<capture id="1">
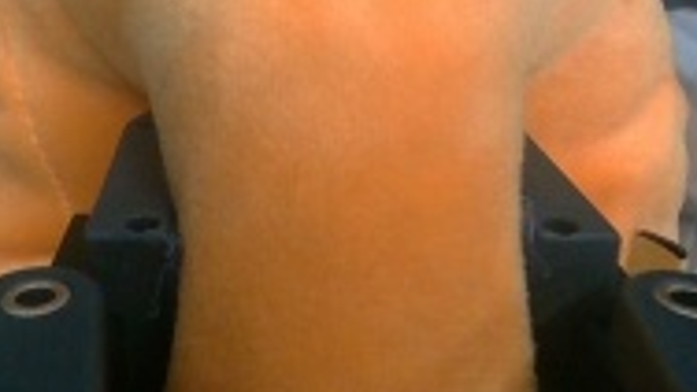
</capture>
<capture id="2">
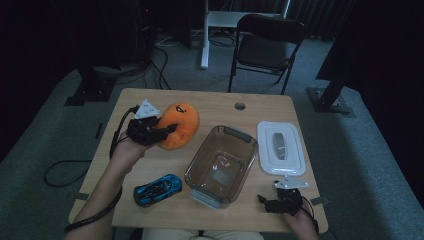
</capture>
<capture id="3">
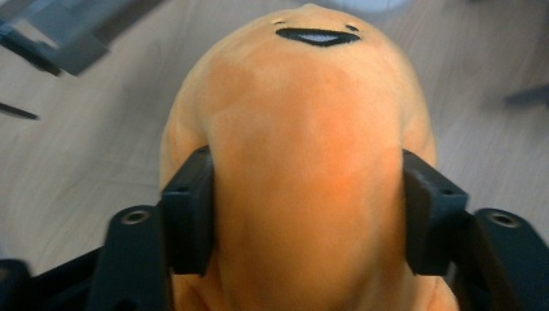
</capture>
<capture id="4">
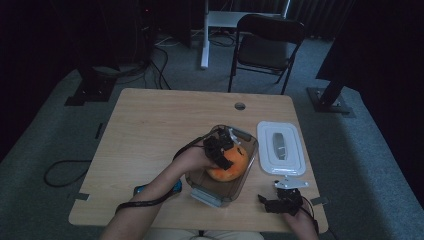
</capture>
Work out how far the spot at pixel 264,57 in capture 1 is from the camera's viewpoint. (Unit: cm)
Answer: The camera is 7.4 cm from the spot at pixel 264,57 in capture 1.
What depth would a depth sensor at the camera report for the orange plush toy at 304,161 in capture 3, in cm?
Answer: About 7.8 cm.
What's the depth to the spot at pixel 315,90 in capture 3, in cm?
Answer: 8.3 cm, roughly.
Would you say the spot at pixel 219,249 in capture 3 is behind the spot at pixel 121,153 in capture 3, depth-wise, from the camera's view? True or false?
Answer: False.
